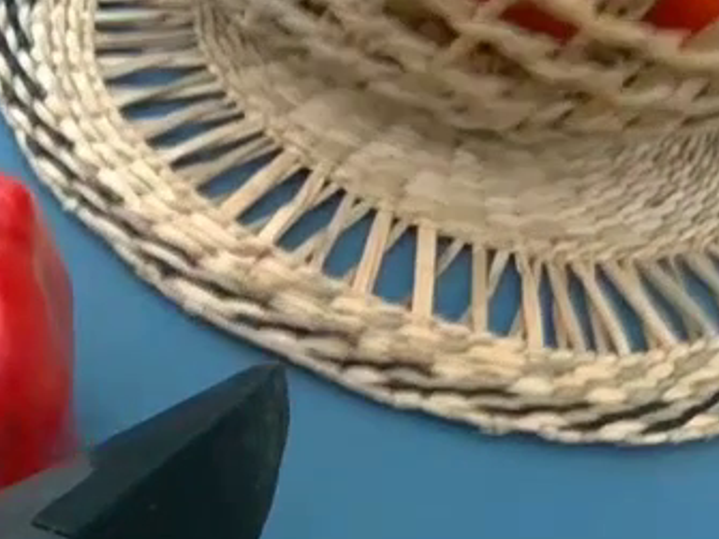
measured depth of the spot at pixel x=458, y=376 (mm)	189
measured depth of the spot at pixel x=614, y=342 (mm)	207
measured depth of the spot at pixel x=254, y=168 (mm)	234
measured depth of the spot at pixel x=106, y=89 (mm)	246
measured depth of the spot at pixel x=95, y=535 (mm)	65
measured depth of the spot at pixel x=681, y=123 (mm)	208
